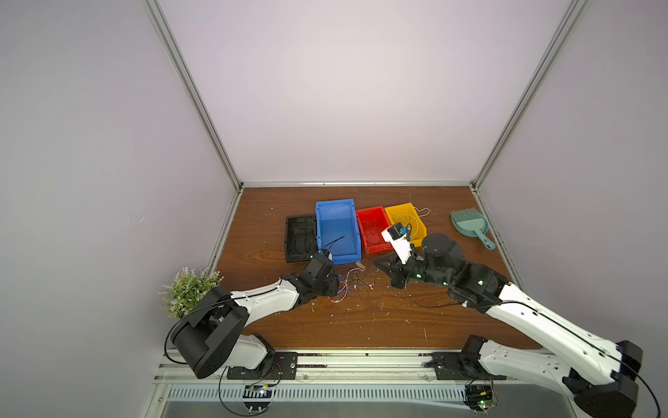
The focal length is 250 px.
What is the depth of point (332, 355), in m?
0.783
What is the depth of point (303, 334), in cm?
82.2
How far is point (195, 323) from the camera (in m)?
0.450
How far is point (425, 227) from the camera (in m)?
0.982
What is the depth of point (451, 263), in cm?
50.0
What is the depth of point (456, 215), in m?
1.098
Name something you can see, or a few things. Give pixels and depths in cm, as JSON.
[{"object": "green dustpan", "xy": [464, 221], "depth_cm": 108.4}, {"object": "black plastic bin", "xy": [301, 232], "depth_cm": 106.7}]
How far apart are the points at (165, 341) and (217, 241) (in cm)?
71.8
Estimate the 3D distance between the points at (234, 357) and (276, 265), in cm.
44.3
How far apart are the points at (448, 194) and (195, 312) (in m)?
1.110
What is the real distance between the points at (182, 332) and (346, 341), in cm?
50.5
